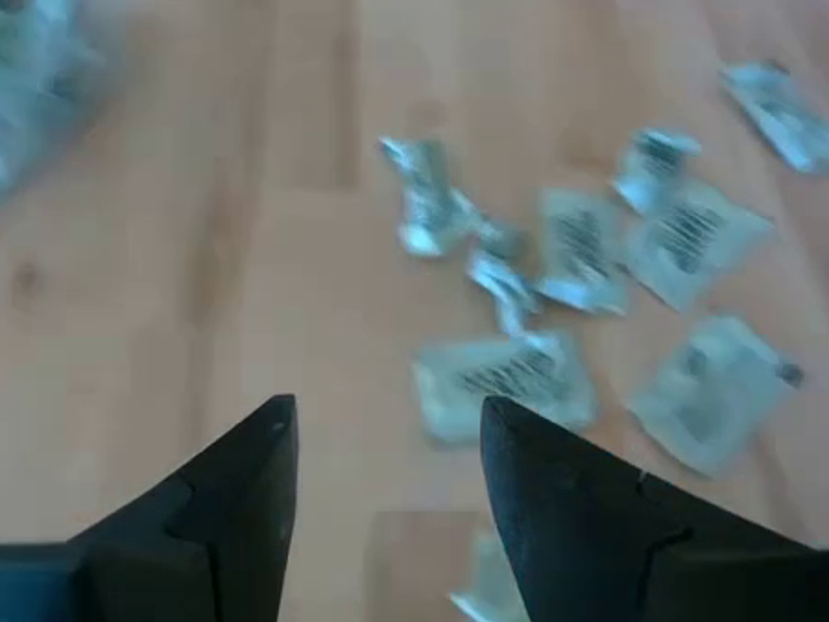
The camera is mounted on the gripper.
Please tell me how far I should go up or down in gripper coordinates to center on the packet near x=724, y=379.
Down by 1.4 inches
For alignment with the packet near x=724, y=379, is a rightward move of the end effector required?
Yes
